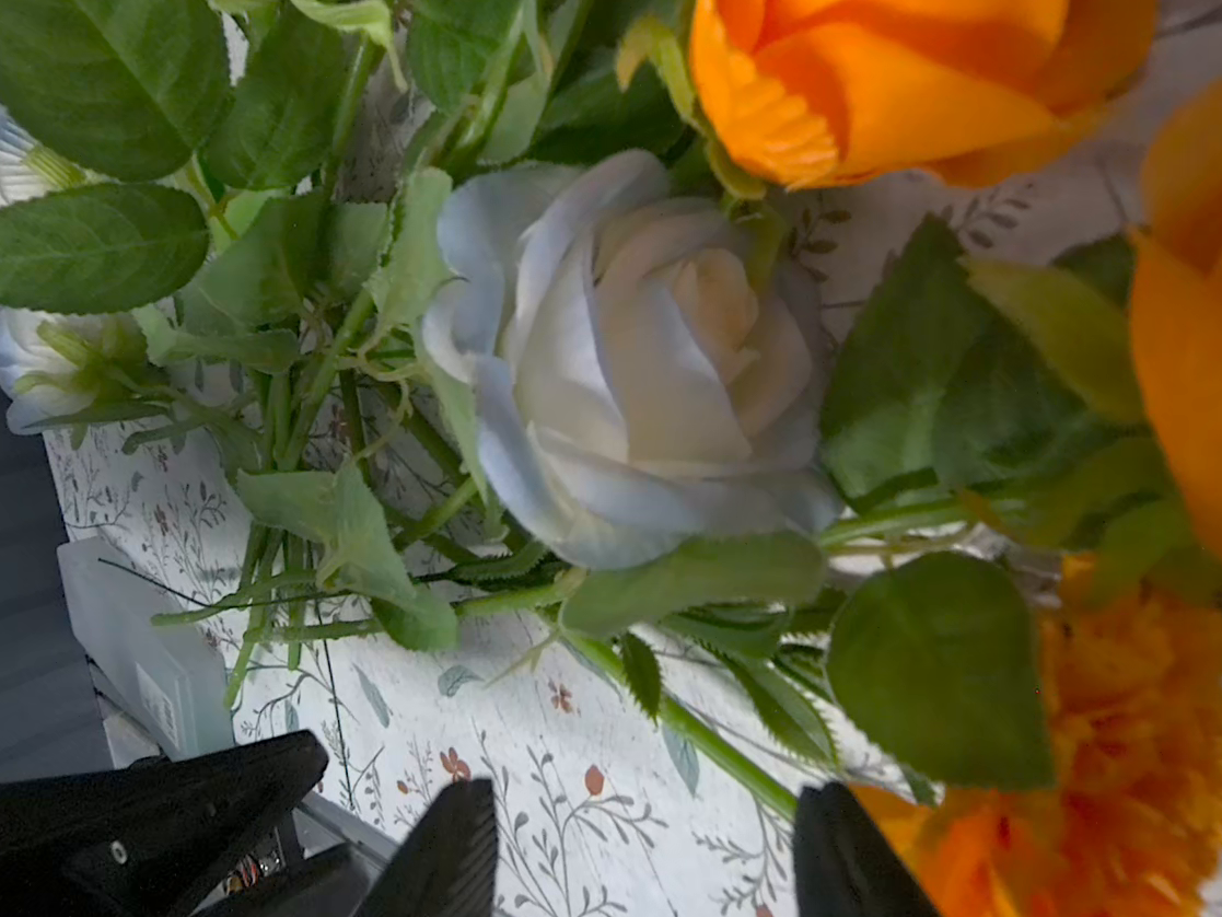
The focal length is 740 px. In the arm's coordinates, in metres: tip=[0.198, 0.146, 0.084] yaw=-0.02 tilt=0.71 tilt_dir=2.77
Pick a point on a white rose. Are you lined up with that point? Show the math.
White rose: pixel (632, 372)
Where the gripper would land if lowered straight down: (891, 588)
Offset right in the image: about -0.022 m
Offset up in the image: about 0.049 m
Image right, in the arm's axes = (cos(yaw), sin(yaw)) = (cos(-0.02), sin(-0.02)) = (1.000, -0.020)
Image up, in the arm's axes = (-sin(yaw), cos(yaw)) = (0.020, 1.000)
Move = offset right * image right + offset up * image up = -0.022 * (1.000, -0.020) + 0.049 * (0.020, 1.000) = (-0.021, 0.049) m
Goal = tip + move = (0.198, 0.146) + (-0.021, 0.049) = (0.177, 0.195) m
Length of the move = sqrt((-0.021)^2 + 0.049^2) = 0.053 m
Lined up (within 0.02 m)? 0.053 >= 0.02, so no
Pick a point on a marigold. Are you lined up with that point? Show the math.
Marigold: pixel (1100, 850)
Where the gripper would land if lowered straight down: (891, 588)
Offset right in the image: about 0.044 m
Offset up in the image: about -0.009 m
Image right, in the arm's axes = (cos(yaw), sin(yaw)) = (cos(-0.02), sin(-0.02)) = (1.000, -0.020)
Image up, in the arm's axes = (-sin(yaw), cos(yaw)) = (0.020, 1.000)
Move = offset right * image right + offset up * image up = 0.044 * (1.000, -0.020) + (-0.009) * (0.020, 1.000) = (0.044, -0.010) m
Goal = tip + move = (0.198, 0.146) + (0.044, -0.010) = (0.242, 0.136) m
Length of the move = sqrt(0.044^2 + (-0.010)^2) = 0.045 m
Lined up (within 0.02 m)? 0.045 >= 0.02, so no
